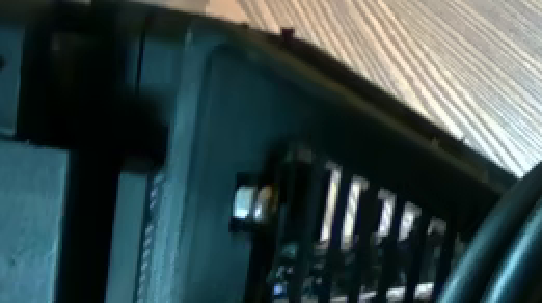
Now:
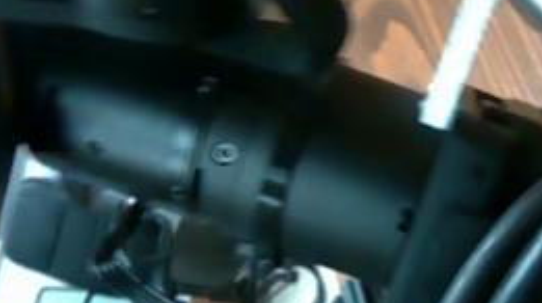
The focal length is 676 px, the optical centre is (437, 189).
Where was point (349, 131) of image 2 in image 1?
moved
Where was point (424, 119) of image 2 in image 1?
moved
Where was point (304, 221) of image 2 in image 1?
moved
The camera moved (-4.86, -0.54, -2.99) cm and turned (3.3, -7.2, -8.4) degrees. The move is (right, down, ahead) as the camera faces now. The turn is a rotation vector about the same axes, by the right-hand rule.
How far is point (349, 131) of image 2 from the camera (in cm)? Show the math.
Match in image 1: it moved, so can't triangulate
Estimated depth ≈ 16.4 cm
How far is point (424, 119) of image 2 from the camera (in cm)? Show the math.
Match in image 1: it moved, so can't triangulate
Estimated depth ≈ 16.7 cm
